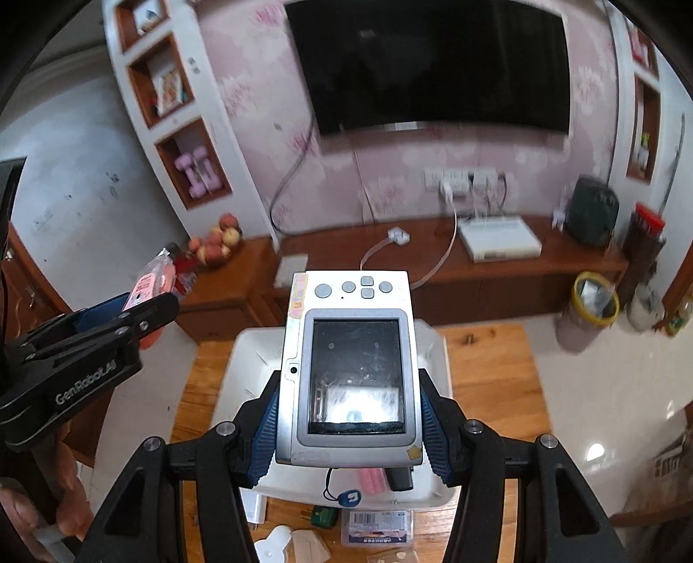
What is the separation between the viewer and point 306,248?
1.173 m

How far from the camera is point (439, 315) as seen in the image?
1074mm

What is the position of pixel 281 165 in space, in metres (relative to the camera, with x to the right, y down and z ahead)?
(-0.292, -0.596, 0.998)

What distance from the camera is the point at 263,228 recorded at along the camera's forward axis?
1129 mm

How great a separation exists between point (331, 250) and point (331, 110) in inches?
23.00

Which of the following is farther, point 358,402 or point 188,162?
point 188,162

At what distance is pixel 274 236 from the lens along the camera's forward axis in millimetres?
1190

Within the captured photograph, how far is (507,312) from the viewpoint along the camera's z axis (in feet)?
3.456

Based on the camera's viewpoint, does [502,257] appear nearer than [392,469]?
No

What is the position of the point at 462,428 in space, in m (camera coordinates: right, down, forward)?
(0.036, 0.039, 0.074)

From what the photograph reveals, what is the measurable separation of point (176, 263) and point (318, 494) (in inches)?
37.94

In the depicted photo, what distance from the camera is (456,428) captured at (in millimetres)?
76

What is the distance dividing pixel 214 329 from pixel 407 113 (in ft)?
3.780

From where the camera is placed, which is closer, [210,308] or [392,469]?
[392,469]

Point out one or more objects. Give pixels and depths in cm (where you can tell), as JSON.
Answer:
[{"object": "wooden table", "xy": [490, 381], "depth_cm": 35.7}, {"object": "barcode-labelled pack", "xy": [376, 526], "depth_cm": 23.3}, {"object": "blue tag", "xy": [350, 497]}]

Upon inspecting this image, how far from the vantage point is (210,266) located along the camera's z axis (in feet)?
3.294

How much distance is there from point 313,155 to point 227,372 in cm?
93.9

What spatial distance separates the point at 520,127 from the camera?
0.716 meters
